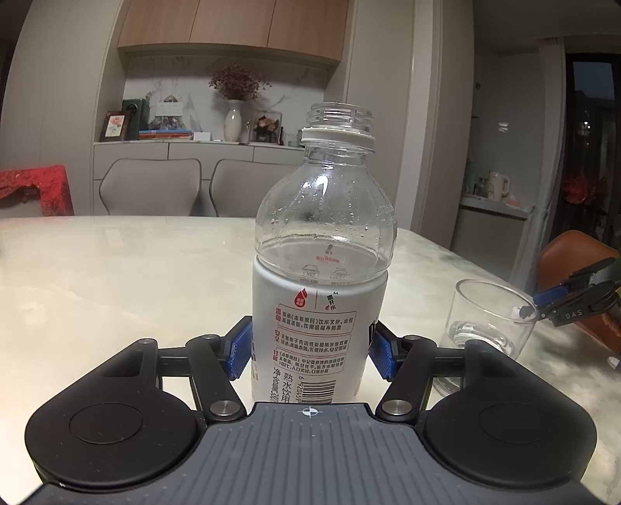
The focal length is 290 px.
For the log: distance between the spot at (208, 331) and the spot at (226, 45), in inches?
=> 59.6
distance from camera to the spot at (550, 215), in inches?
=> 63.8
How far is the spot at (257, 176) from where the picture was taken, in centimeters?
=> 119.5
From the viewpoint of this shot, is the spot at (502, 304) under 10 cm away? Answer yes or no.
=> No.
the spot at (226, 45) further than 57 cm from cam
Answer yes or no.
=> Yes.
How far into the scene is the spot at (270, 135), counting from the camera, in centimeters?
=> 150.5
